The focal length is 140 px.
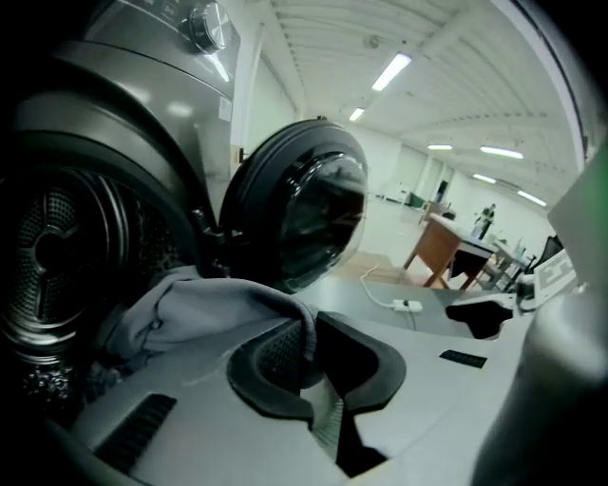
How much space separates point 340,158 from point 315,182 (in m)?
0.079

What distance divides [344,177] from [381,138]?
618.0 centimetres

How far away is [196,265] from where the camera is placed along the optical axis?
0.196 meters

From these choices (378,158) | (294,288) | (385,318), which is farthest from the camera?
(378,158)

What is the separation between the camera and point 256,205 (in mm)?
197

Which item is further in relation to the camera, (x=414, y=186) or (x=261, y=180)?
(x=414, y=186)

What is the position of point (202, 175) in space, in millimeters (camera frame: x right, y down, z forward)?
(-139, -90, 156)

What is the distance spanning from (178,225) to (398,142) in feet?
22.244

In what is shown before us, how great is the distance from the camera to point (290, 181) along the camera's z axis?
20.8 cm

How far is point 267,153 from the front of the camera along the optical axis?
179mm

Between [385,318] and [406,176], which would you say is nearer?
[385,318]

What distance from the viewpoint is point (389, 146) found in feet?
14.680

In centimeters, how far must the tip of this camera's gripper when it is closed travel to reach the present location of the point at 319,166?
21.5

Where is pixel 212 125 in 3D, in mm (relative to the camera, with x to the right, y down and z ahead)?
(-128, -157, 140)

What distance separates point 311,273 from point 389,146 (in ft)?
20.944

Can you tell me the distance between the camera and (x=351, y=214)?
39.3 cm

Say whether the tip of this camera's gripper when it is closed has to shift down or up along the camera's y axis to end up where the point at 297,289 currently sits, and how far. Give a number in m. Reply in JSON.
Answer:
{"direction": "down", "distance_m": 0.053}

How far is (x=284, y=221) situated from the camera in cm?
22.2

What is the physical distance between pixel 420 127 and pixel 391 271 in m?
4.917

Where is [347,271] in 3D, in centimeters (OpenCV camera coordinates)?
(30.5, 22.1, 108.5)

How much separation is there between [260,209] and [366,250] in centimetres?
176.2

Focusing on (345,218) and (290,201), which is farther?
(345,218)

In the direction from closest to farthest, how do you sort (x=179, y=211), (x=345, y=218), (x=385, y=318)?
(x=179, y=211), (x=345, y=218), (x=385, y=318)

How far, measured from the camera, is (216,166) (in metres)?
0.181

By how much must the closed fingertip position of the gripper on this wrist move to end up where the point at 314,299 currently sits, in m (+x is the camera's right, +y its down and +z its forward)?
(0.029, 0.243, 0.607)

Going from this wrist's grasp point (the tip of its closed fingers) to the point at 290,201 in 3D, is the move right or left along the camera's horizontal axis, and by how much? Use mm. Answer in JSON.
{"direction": "left", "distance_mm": 35}

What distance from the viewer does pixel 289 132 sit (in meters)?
0.186
